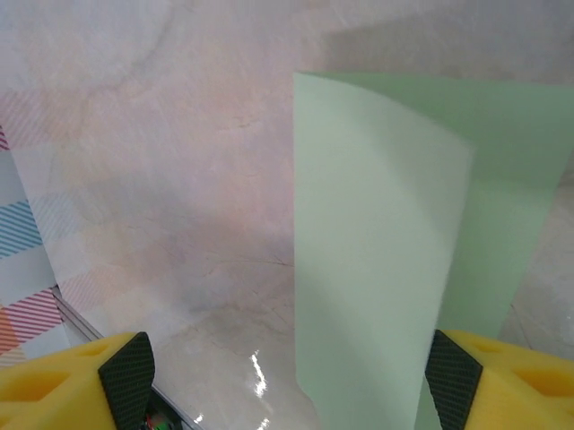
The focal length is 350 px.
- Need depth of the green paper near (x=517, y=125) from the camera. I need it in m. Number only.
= 0.108
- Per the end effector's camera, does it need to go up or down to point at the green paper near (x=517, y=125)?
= up
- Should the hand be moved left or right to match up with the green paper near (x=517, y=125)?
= right
